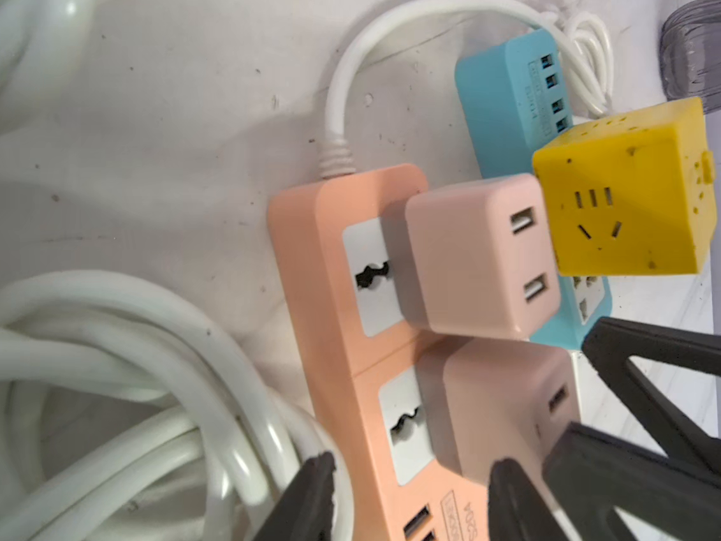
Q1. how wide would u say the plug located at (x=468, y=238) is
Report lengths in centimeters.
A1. 5.0 cm

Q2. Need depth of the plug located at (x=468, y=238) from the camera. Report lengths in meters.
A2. 0.123 m

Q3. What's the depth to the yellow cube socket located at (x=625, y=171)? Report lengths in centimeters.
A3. 17.6 cm

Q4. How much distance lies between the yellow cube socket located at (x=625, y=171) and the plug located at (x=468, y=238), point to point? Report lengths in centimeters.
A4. 9.2 cm

